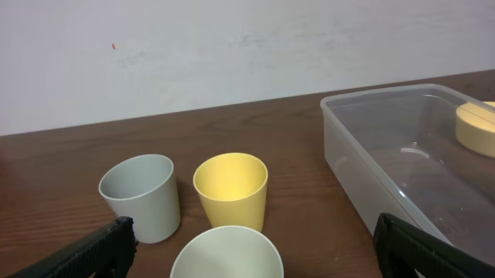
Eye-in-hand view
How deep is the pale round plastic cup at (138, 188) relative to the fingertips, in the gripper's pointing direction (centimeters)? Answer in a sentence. The remaining forward travel before the fingers are even with the pale round plastic cup at (138, 188) is 18 centimeters.
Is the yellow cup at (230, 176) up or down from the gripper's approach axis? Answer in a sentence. To aim directly at the yellow cup at (230, 176), the end effector must shift, in its own frame, down.
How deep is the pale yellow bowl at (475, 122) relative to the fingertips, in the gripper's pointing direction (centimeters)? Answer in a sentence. The remaining forward travel before the fingers are even with the pale yellow bowl at (475, 122) is 21 centimeters.
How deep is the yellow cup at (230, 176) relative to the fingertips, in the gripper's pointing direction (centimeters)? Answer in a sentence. The remaining forward travel before the fingers are even with the yellow cup at (230, 176) is 18 centimeters.
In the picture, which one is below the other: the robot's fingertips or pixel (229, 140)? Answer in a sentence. In the picture, the robot's fingertips are below pixel (229, 140).
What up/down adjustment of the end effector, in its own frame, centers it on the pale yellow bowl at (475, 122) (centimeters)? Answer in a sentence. The up/down move of the end effector in its own frame that lines it up with the pale yellow bowl at (475, 122) is 4 centimeters down.
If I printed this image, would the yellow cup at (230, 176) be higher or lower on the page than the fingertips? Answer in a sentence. In the image, the yellow cup at (230, 176) appears higher than the fingertips.
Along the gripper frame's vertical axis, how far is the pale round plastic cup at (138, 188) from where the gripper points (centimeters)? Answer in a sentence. For the arm to point straight at the pale round plastic cup at (138, 188), its up/down shift in the tool frame is 12 centimeters down.
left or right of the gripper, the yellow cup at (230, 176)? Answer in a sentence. The yellow cup at (230, 176) lies to the gripper's left.
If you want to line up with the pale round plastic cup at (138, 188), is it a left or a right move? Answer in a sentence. The lateral correction needed for the pale round plastic cup at (138, 188) is to the left.
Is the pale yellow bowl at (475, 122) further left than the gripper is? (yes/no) No.
